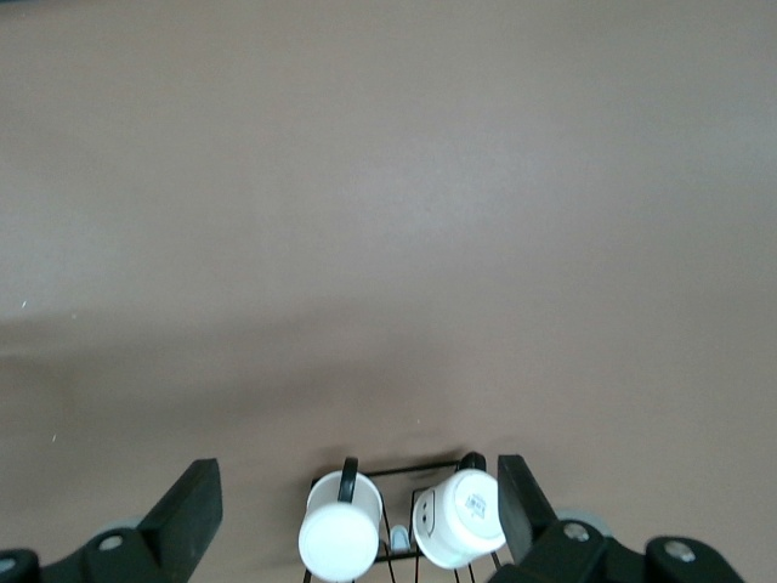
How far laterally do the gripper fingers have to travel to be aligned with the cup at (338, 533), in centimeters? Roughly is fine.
left by 4 centimeters
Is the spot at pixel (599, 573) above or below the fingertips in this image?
below
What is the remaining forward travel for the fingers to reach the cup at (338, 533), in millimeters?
306 millimeters
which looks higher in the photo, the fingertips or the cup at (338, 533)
the fingertips
